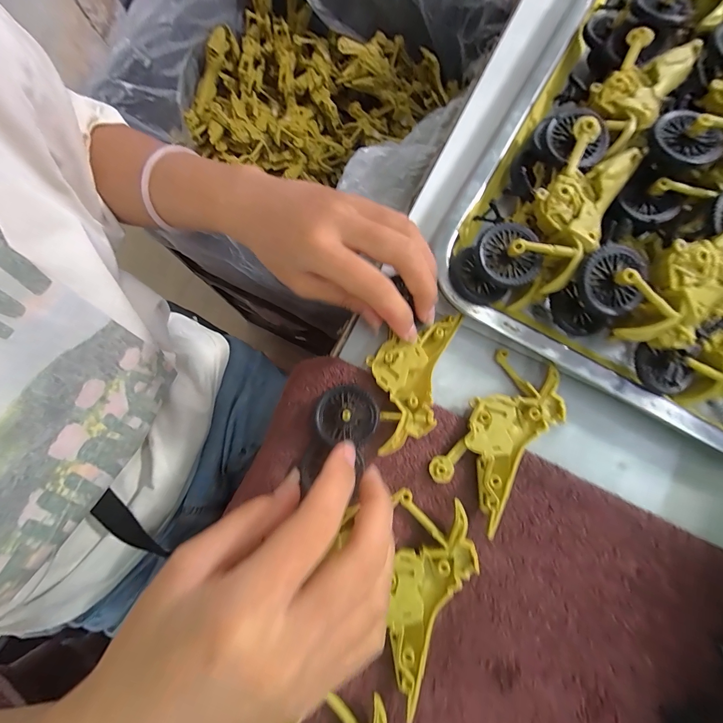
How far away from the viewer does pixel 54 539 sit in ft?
0.68

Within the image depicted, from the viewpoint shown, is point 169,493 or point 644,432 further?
point 169,493

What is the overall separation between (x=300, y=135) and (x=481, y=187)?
15.81 inches

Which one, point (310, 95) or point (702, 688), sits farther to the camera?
point (310, 95)

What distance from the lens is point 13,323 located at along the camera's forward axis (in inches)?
7.10

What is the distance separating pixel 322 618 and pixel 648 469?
218 millimetres

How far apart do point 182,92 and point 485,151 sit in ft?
1.53

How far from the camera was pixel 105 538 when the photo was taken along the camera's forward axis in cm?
27.2

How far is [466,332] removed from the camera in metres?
0.23

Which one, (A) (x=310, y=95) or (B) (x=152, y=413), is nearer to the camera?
(B) (x=152, y=413)

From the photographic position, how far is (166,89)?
433 millimetres

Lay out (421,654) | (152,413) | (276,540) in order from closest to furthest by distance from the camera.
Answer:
(276,540) → (421,654) → (152,413)

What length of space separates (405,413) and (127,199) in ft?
0.98

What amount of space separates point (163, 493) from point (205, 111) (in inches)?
21.39

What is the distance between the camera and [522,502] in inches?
7.92

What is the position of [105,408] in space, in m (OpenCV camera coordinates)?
(-0.182, 0.033, 0.236)

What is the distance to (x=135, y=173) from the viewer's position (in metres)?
0.28

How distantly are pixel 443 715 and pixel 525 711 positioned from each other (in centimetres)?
4.5

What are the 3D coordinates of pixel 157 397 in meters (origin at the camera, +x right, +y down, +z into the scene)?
(-0.165, 0.029, 0.268)

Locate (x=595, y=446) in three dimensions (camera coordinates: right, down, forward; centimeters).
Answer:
(14.9, 5.4, 21.2)

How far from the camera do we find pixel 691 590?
189 mm

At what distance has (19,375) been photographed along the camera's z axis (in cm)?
18.6

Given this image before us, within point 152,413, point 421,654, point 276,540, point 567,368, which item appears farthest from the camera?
point 152,413
